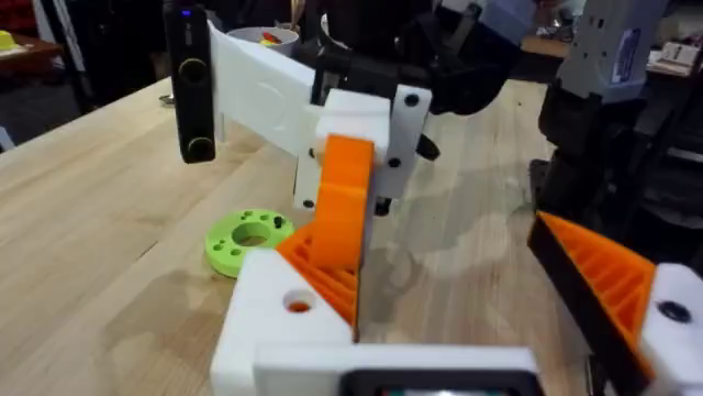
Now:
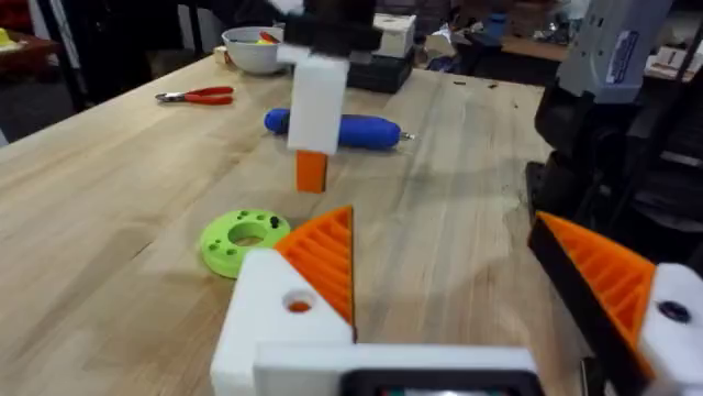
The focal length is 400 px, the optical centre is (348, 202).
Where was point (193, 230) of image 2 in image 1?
[197, 231]
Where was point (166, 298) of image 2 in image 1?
[171, 299]
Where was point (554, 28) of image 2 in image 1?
[557, 24]
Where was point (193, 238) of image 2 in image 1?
[198, 238]
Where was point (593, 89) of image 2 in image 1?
[600, 90]
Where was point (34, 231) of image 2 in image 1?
[40, 233]
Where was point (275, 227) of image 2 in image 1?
[278, 227]
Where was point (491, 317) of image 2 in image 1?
[495, 315]
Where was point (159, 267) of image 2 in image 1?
[164, 268]
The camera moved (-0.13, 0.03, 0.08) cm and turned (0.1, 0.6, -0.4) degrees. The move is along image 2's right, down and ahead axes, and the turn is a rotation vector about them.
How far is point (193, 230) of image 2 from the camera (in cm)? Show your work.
Same point in image 1: (197, 231)
Lens distortion: small
With the camera's turn undone = (197, 231) rotated by (-0.1, -0.6, 0.4) degrees = (192, 231)
Shift in x = 192 - 193 = -1 px, too small to triangulate
Depth ≈ 43.0 cm
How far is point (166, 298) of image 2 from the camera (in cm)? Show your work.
Same point in image 1: (171, 299)
Lens distortion: small
With the camera's turn undone = (171, 299) rotated by (-0.1, -0.6, 0.4) degrees = (165, 299)
Shift in x = 165 - 166 = -1 px, too small to triangulate
Depth ≈ 35.3 cm
